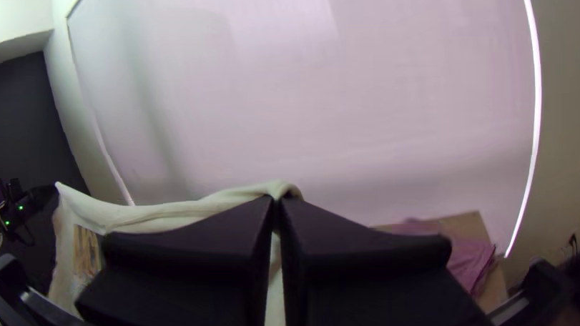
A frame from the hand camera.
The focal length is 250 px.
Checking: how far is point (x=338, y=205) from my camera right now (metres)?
0.793 metres.
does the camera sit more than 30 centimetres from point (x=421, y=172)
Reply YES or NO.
YES.
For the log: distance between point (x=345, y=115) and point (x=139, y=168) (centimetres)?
96.9 centimetres.
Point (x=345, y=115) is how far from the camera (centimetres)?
65.8 centimetres.
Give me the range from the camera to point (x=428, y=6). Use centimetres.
45.5 centimetres.
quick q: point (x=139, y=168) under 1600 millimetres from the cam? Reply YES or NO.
YES.
